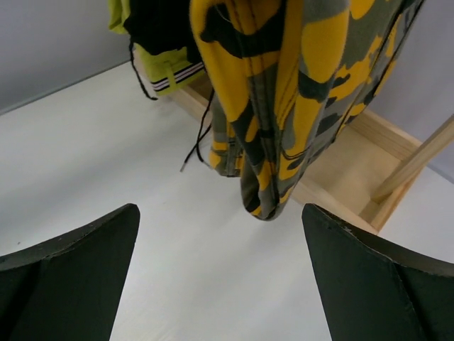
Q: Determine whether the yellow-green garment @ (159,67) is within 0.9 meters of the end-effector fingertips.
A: Yes.
